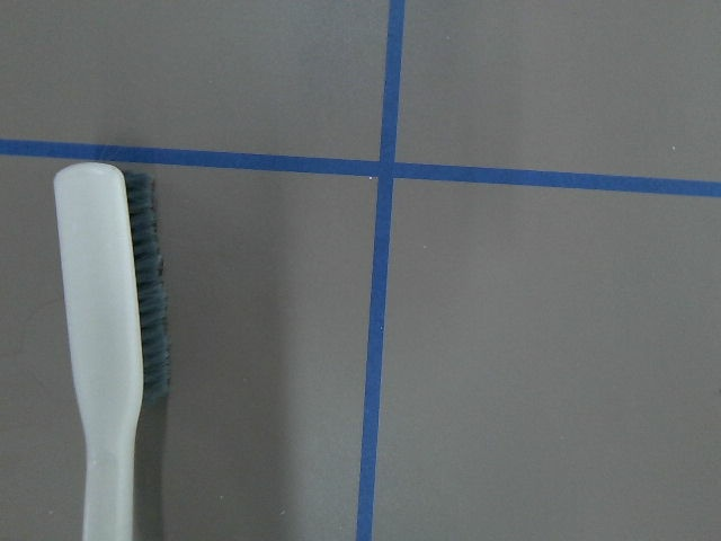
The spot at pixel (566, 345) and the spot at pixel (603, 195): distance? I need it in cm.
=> 10
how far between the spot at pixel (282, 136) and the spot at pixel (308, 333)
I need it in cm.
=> 13
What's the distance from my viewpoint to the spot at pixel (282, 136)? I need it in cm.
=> 33
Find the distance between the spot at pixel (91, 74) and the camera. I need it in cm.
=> 33
